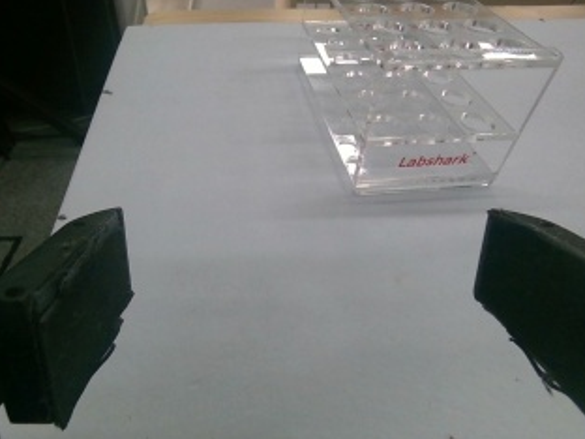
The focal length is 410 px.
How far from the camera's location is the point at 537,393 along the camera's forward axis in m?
0.150

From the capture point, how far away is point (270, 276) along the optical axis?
175 millimetres

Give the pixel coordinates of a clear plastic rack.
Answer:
(428,100)

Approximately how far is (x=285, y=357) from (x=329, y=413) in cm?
2.4

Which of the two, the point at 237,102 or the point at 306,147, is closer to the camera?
the point at 306,147

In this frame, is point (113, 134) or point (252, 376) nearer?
point (252, 376)

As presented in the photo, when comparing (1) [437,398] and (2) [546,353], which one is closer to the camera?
(2) [546,353]

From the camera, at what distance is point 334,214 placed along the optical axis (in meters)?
0.205

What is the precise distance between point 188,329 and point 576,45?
1.369 ft

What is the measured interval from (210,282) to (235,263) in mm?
14

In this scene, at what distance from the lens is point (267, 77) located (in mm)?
303

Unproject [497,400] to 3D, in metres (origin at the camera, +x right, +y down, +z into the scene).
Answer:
(0.071, 0.063, 0.146)

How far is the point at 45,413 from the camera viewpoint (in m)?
0.061

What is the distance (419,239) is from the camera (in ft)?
0.649

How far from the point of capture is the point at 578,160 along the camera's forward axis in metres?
0.255

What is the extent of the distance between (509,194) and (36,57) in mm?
1358

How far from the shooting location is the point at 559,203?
0.736ft

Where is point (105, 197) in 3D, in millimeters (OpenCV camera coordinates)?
(-95, -11, 200)
